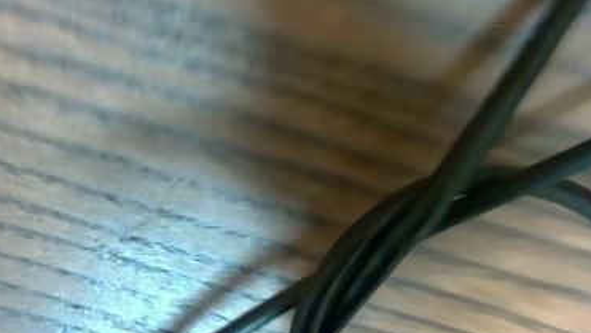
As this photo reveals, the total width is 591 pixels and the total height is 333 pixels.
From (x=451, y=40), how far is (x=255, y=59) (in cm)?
3.3

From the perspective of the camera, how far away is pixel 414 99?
93mm

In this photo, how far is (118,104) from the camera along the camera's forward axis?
9.3 cm

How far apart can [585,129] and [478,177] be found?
0.82 inches

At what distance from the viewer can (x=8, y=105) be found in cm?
9.3

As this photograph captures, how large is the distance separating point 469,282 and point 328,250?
0.031 m

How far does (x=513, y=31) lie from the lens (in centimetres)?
8.8

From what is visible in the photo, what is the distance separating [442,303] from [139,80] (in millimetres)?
75

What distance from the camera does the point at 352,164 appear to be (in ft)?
0.318

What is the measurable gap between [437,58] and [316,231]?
0.129 feet

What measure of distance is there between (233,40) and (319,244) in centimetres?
4.2

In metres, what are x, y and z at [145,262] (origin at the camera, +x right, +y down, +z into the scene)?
(-0.030, 0.020, 0.104)

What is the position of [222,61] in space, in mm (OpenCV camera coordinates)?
(-12, -18, 90)

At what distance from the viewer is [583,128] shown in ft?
0.310

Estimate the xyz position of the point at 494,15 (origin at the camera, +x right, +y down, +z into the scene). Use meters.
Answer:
(0.033, -0.025, 0.088)

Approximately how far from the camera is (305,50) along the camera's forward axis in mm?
90

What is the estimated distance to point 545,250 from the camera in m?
0.104

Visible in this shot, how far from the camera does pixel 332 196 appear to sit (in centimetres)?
9.9
